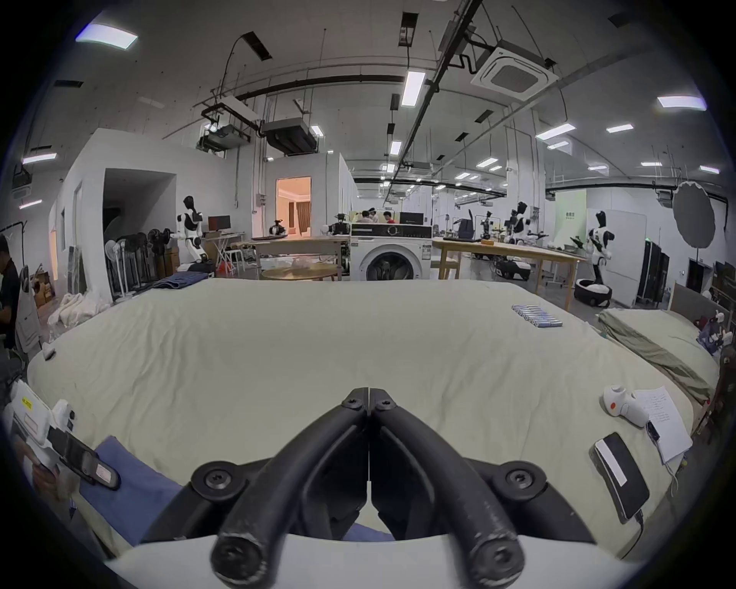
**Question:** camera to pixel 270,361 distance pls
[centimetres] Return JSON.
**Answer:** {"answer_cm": 41.5}

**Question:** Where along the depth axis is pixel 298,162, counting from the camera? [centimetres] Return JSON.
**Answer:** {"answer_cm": 561.8}

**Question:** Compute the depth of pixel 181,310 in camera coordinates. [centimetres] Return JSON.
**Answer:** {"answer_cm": 60.4}

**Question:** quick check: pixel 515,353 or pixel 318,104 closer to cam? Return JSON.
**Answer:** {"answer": "pixel 515,353"}

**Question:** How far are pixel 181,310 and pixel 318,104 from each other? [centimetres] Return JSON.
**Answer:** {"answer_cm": 805.9}

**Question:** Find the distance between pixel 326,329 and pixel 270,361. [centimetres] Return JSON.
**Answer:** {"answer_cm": 18.3}

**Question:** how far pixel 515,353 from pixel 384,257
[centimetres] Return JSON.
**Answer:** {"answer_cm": 125.1}

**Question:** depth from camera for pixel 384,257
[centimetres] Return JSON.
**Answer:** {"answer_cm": 158.8}

